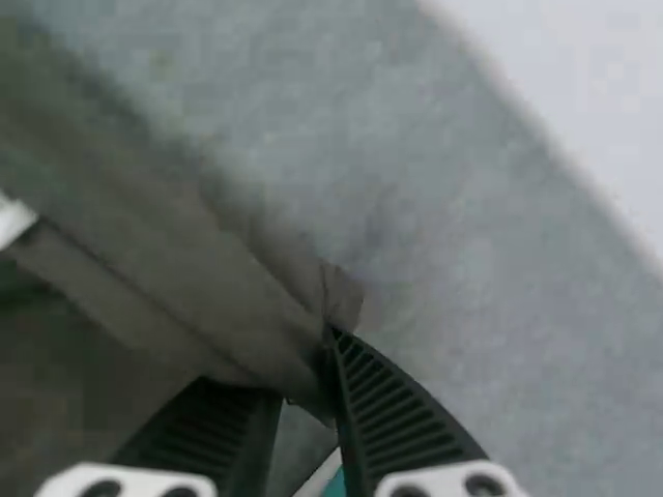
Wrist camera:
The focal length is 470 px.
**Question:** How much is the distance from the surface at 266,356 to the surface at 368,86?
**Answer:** ~19.1 centimetres

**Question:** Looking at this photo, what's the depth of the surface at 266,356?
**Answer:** ~10.8 centimetres

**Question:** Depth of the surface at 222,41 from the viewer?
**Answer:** ~21.5 centimetres

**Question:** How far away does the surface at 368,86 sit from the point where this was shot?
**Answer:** ~25.7 centimetres

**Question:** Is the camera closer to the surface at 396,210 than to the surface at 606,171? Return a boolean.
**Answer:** true

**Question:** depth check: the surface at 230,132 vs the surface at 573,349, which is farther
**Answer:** the surface at 573,349

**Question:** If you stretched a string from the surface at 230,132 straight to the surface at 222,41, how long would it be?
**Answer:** ~4.6 centimetres

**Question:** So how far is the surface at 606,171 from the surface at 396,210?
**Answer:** ~18.6 centimetres

